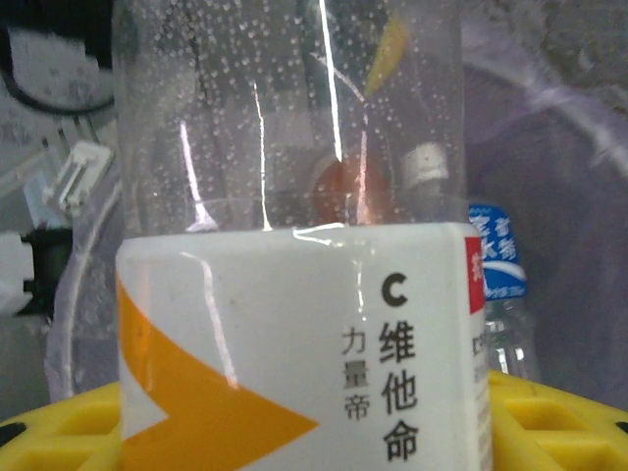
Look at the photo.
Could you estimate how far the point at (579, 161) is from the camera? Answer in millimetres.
159
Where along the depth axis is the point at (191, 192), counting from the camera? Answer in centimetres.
6.3
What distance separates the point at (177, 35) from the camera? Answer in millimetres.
67
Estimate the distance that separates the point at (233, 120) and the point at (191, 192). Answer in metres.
0.014
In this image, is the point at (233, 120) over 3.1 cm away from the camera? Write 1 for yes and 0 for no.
1
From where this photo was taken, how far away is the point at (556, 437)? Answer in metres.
0.058
